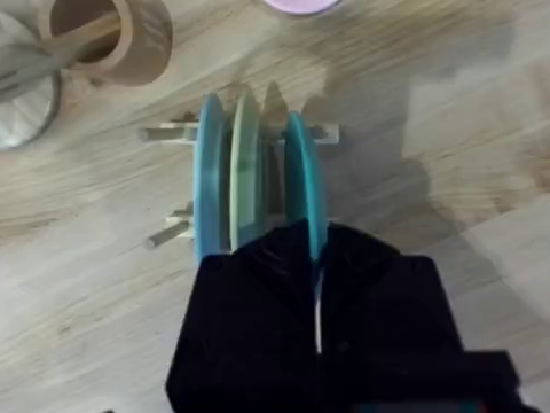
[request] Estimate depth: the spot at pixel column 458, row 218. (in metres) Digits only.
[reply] 0.301
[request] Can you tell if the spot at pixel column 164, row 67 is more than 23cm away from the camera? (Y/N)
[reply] Y
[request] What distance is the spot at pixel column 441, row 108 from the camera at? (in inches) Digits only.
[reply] 11.4
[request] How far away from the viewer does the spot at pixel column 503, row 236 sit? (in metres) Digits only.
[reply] 0.299
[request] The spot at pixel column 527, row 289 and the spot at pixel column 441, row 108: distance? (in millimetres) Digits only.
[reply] 152
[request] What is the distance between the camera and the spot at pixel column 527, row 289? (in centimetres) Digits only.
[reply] 30.2
